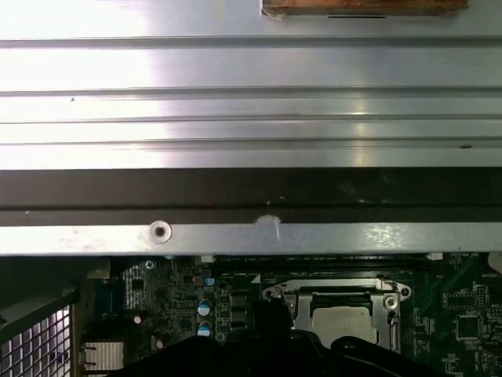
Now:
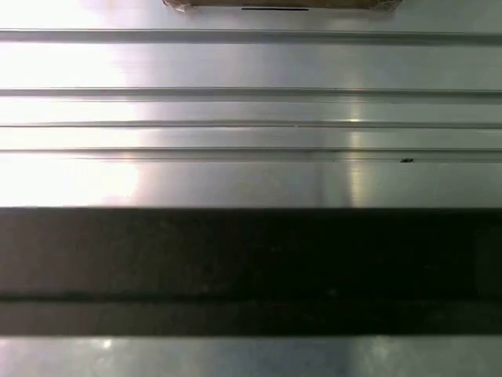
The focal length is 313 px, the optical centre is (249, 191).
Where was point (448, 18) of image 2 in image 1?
out of view
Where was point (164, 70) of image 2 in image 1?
[260, 71]
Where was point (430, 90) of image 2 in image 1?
[487, 86]
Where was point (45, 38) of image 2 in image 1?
[159, 44]
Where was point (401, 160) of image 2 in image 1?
[460, 146]
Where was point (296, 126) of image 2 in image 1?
[371, 119]
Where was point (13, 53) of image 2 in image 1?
[132, 57]
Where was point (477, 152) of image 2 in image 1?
out of view
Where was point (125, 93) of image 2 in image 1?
[226, 91]
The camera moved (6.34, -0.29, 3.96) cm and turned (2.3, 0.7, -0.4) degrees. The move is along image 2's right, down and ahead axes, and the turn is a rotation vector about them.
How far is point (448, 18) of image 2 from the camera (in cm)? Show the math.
In image 1: out of view, so can't triangulate
Depth ≈ 21.0 cm
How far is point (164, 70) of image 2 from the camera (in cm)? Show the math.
In image 1: (260, 71)
Lens distortion: small
With the camera's turn undone = (260, 71) rotated by (-2.3, -0.7, 0.4) degrees = (257, 85)
Shift in x = 257 - 164 = 93 px
Pixels from centre = 257 - 249 = 8 px
Depth = (focal length × move right - pixels from centre × move ahead) / shift = (313 × 6.34 - 8 × 3.96) / 93 = (1984.42 - 31.68) / 93 = 1952.74 / 93 = 21.0 cm
